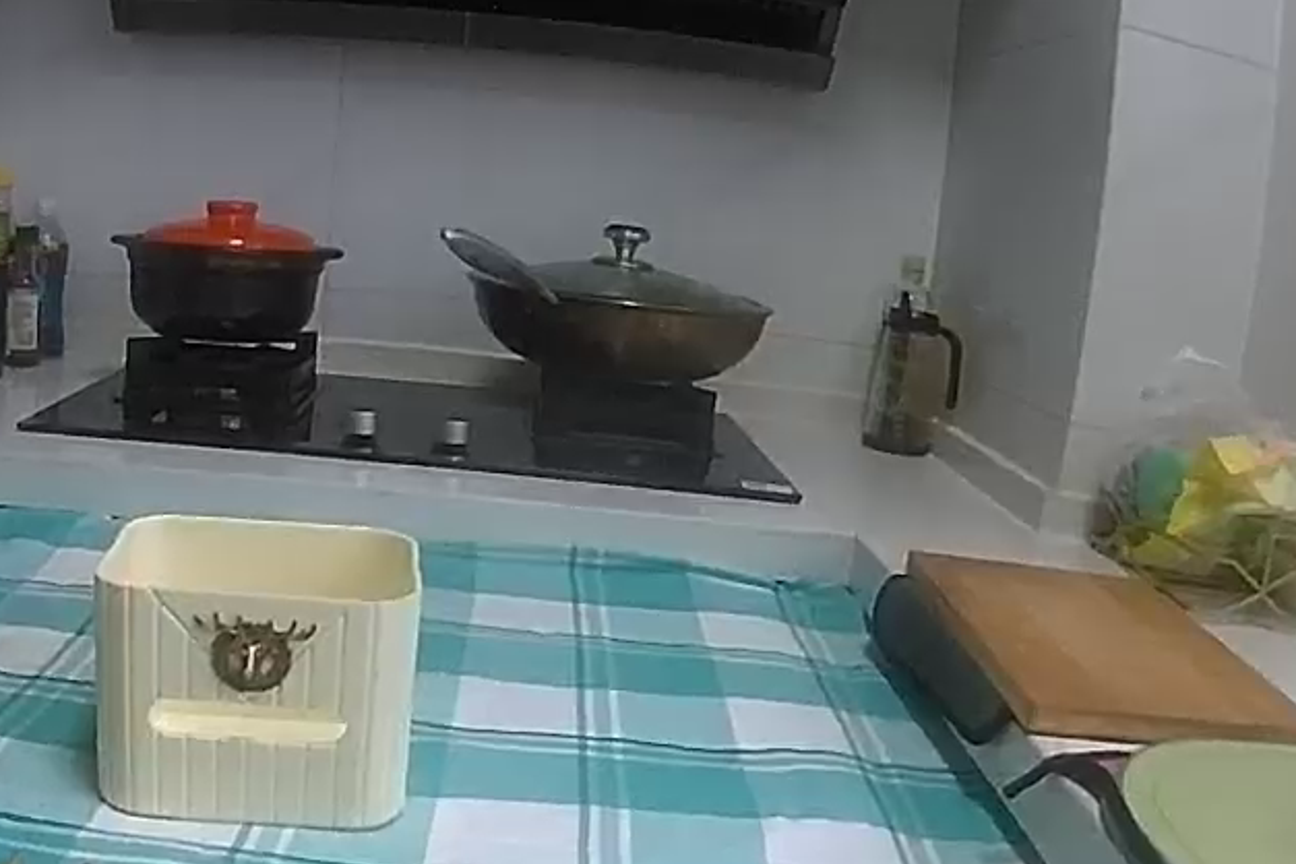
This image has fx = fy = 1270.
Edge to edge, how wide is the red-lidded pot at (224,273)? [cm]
20.7 cm
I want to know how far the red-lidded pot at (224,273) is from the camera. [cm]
126.6 cm
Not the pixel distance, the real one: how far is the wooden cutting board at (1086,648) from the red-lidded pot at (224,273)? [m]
0.901 m
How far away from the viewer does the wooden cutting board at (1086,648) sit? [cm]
77.2 cm
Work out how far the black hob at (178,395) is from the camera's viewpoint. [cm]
129.8 cm
